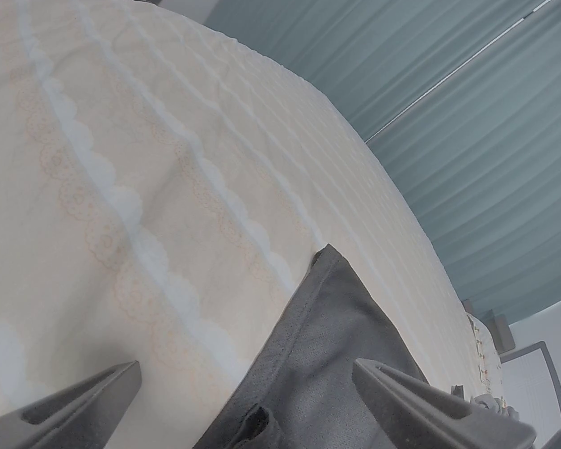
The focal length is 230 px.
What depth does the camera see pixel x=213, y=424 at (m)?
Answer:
0.079 m.
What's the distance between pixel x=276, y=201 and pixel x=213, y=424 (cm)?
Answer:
17.7 cm.
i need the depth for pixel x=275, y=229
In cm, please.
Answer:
18.9 cm.
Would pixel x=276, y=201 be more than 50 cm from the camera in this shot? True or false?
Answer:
False.
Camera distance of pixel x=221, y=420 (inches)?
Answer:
3.2 in.
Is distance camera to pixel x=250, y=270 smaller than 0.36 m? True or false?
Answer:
True.
